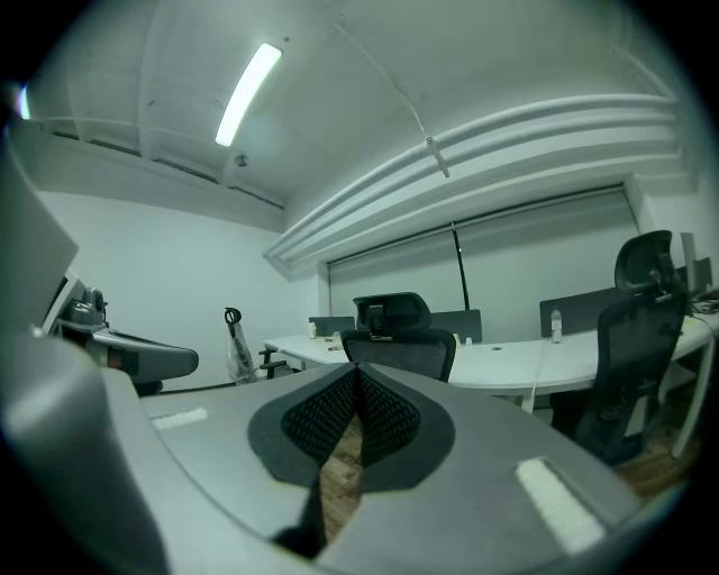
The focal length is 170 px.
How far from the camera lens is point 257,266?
2314 mm

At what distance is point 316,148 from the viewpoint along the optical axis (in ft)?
6.006

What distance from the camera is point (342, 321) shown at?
68.13 inches

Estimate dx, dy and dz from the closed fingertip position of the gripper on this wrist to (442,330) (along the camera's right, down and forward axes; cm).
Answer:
(29.4, 10.9, 44.4)

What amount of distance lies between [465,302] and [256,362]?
2577mm

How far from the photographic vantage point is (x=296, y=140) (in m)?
1.676

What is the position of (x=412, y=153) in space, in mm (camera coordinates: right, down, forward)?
(326, -813, 872)

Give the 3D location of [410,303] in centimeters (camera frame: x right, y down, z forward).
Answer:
(19.2, 7.3, 62.8)

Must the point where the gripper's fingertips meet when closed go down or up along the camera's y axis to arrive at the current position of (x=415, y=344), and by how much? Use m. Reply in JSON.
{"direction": "down", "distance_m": 0.170}

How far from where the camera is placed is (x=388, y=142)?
60.09 inches

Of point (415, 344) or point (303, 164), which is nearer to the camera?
point (415, 344)

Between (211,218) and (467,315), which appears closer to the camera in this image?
(467,315)

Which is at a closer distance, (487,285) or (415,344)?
(415,344)

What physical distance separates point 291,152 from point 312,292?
1.952 metres

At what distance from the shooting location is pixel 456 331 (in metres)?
1.048

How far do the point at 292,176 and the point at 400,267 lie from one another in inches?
85.73

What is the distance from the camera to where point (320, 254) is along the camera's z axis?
2238mm

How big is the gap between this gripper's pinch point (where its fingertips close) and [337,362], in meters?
1.060

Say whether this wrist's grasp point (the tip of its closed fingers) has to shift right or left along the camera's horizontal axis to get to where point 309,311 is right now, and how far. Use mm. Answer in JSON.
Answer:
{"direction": "left", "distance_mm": 714}

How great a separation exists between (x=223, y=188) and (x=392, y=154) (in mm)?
2506

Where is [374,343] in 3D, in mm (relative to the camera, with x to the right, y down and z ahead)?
(60, 244, 684)

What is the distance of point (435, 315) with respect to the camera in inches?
44.36

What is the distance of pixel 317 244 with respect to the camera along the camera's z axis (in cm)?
215.1

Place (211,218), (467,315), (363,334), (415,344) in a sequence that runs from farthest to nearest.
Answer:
(211,218) → (467,315) → (363,334) → (415,344)

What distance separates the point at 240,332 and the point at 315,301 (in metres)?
1.041

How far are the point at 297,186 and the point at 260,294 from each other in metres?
1.836

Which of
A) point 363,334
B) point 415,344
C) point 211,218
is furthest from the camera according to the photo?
point 211,218
